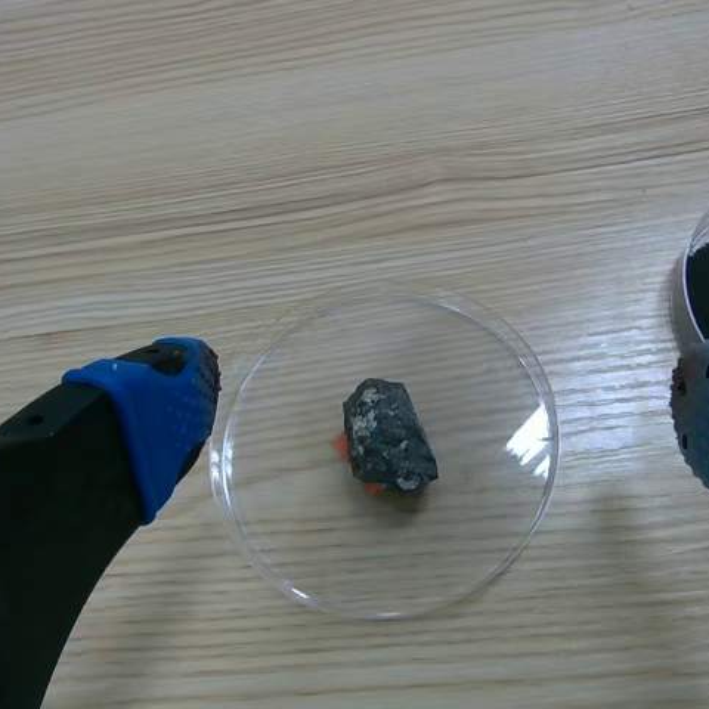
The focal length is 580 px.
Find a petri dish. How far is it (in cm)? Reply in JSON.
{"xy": [350, 553], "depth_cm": 14.7}
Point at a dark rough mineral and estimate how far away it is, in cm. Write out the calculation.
Pixel: (390, 451)
Opposite edges: (362, 383), (403, 492)
Size in pixels = √((403 - 362)² + (492 - 383)²) = 116 px
Real size ≈ 2.9 cm
Depth = focal length × real size / size in pixels = 580 × 2.9 / 116 = 14.5 cm
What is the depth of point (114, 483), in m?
0.087
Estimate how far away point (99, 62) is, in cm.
24.8
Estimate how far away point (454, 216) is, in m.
0.189
